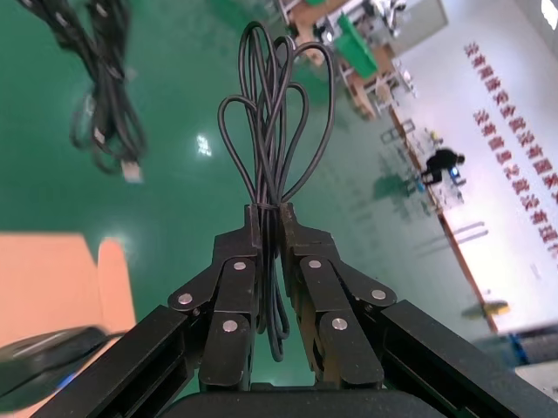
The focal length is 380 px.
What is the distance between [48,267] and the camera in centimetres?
48.0

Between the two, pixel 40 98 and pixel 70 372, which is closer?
pixel 70 372

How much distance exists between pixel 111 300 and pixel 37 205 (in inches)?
8.16

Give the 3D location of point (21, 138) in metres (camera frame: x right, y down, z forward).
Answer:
(-0.439, -0.120, 0.609)

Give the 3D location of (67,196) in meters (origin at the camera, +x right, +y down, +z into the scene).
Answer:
(-0.372, -0.022, 0.636)

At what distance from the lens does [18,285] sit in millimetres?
445

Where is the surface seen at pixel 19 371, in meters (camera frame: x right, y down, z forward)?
(-0.300, 0.189, 0.410)

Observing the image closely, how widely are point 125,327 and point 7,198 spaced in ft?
0.89

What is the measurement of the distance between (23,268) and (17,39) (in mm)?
501

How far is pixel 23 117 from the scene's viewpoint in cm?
63.0

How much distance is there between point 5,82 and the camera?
628 mm

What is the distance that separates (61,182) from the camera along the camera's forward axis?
639mm

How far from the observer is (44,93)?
2.276 ft

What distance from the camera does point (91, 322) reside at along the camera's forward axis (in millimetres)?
502

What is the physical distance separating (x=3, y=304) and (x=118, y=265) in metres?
0.16

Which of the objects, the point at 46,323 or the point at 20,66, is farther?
the point at 20,66

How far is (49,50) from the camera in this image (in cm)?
75.3

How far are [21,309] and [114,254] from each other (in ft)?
0.50

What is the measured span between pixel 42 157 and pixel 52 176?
1.52 inches

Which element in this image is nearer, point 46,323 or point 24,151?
point 46,323

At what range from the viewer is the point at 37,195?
23.10 inches
